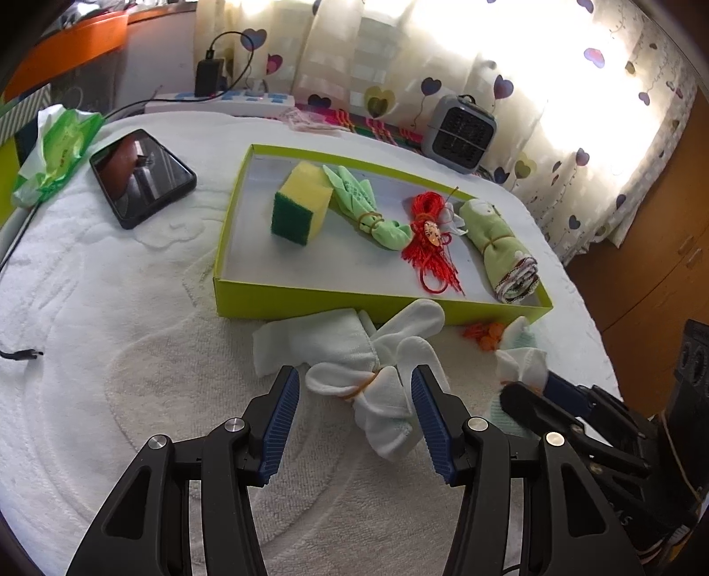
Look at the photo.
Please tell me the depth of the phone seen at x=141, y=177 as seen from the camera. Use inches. Looks like 6.5 inches.
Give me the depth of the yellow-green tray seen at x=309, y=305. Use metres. 0.142 metres or so.
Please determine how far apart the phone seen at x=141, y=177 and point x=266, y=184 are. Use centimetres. About 11.7 centimetres.
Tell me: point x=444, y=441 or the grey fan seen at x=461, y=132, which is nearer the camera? The nearer one is point x=444, y=441.
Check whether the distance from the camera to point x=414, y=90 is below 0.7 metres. Yes.
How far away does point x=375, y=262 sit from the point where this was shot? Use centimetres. Roughly 20.0 centimetres from the viewpoint.
